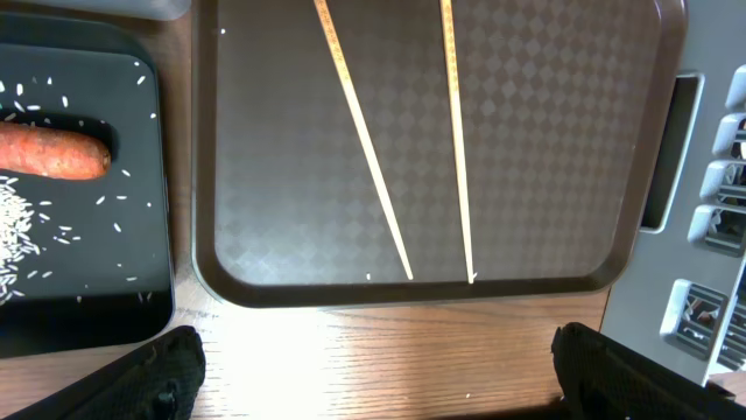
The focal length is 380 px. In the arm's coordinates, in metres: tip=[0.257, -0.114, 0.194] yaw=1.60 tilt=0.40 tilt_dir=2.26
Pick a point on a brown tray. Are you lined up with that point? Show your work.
Brown tray: at (568, 62)
Where the gripper would land: (288, 201)
Offset right in the picture ≈ 0.240 m
Offset up in the picture ≈ 0.111 m
Picture right, in the arm's axes = (cos(yaw), sin(yaw)) = (cos(1.60), sin(1.60)) = (-0.029, 1.000)
Picture up, in the arm's axes = (-sin(yaw), cos(yaw)) = (-1.000, -0.029)
Move = offset right × picture right + offset up × picture up = 0.240 × (-0.029, 1.000) + 0.111 × (-1.000, -0.029) = (-0.118, 0.237) m
New position = tip + move = (0.257, -0.114) + (-0.118, 0.237) = (0.139, 0.123) m
Length of the move = √((-0.118)² + 0.237²) = 0.265 m
Lined up (within 0.02 m)? 0.265 ≥ 0.02, so no
